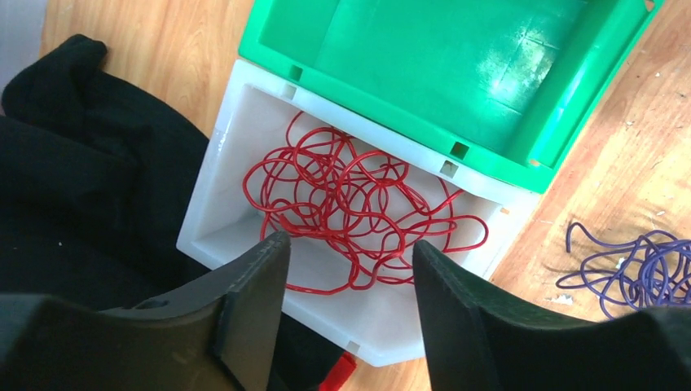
To centre the black cloth at (x=104, y=129) in view, should the wrist camera pan left or right?
Left
Would the black cloth at (x=104, y=129) have to move leftward in the picture to reach its centre?
No
Does the green plastic bin at (x=481, y=76) come before or after the image centre in a left-to-right scan?
After
